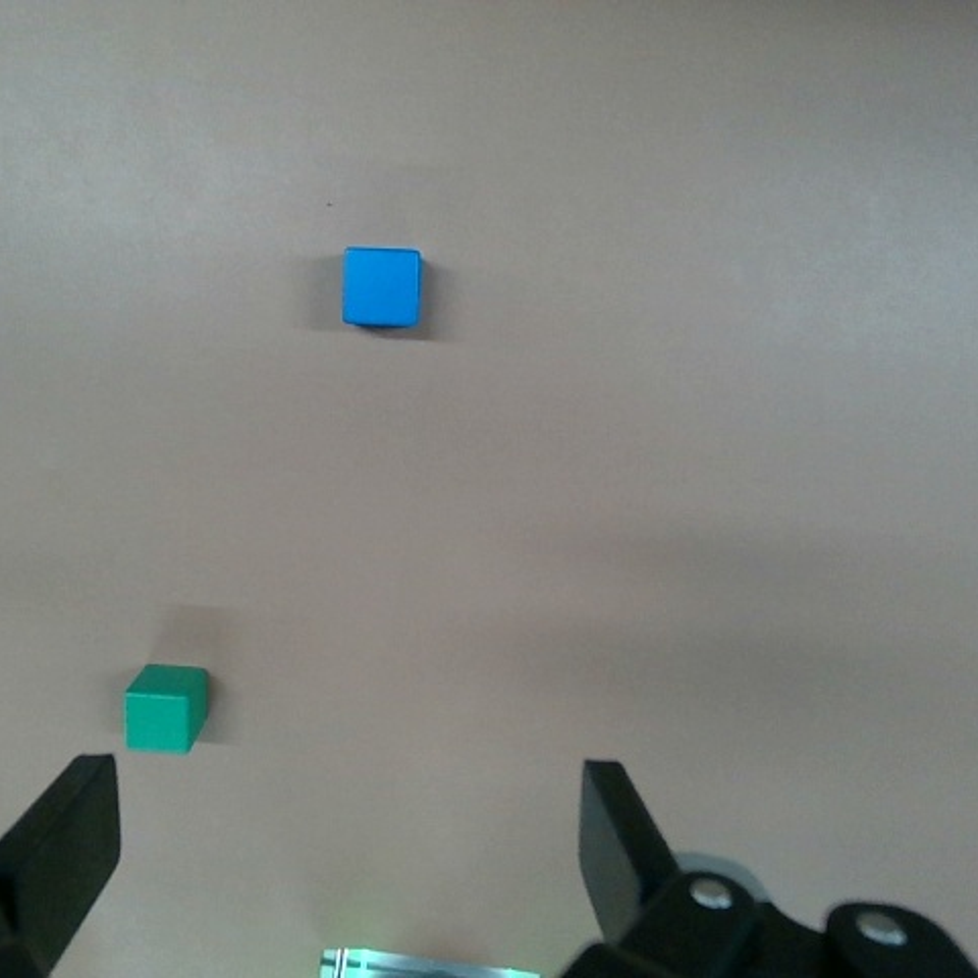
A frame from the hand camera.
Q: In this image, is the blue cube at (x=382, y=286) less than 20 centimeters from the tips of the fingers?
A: No.
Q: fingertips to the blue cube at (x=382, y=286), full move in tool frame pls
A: Left: 0.5 centimeters, up: 15.3 centimeters and forward: 37.8 centimeters.
